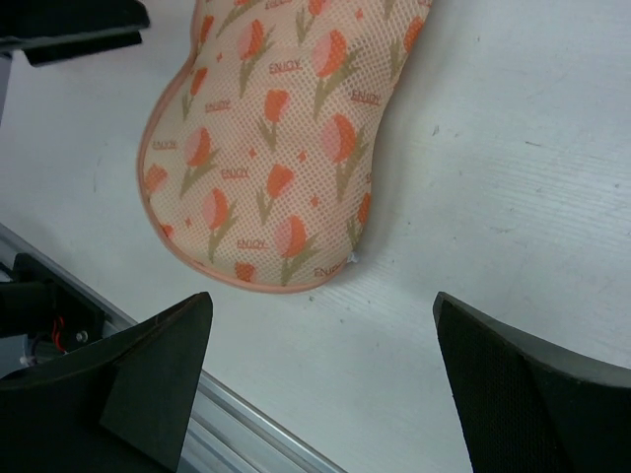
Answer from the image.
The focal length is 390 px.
Figure out the distance from the fingertips to the bag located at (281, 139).
Answer:
~14 cm
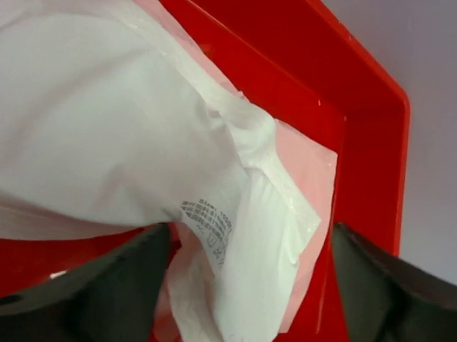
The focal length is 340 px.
Figure out the distance from the fingertips to the bra located at (103, 128).
Answer:
~10 cm
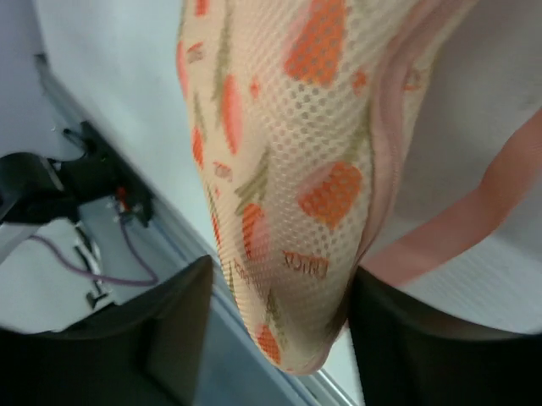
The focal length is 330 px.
Figure out the distance from the fingertips to the bag located at (279, 169).
Answer:
~5 cm
